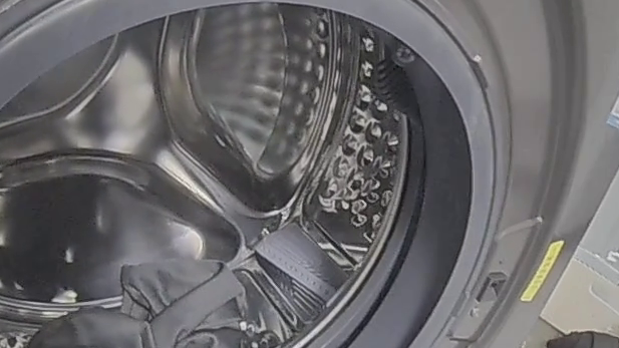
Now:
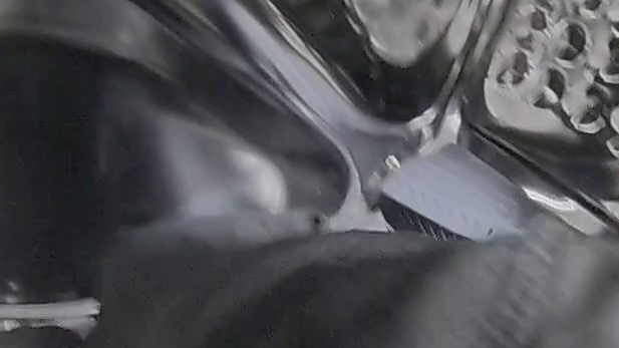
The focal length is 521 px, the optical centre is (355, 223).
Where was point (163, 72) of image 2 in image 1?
[139, 186]
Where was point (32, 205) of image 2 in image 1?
[71, 247]
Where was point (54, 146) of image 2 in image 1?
[88, 219]
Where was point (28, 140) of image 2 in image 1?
[75, 216]
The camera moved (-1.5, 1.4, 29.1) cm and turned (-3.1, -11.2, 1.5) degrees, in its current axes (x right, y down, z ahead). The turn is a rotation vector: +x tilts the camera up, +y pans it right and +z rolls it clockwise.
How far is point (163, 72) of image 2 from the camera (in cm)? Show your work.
In image 1: (139, 186)
Lens distortion: too large to triangulate
Depth by eye ≈ 23.7 cm
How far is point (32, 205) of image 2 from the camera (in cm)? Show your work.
In image 1: (71, 247)
Lens distortion: too large to triangulate
Depth by eye ≈ 25.4 cm
